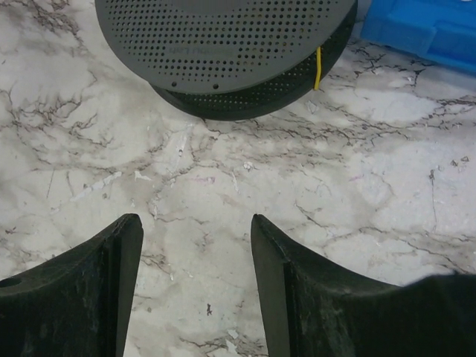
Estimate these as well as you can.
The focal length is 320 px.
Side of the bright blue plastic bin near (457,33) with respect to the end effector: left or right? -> right
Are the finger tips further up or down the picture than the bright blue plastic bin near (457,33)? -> down
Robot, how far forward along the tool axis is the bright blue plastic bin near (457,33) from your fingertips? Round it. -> about 0.11 metres
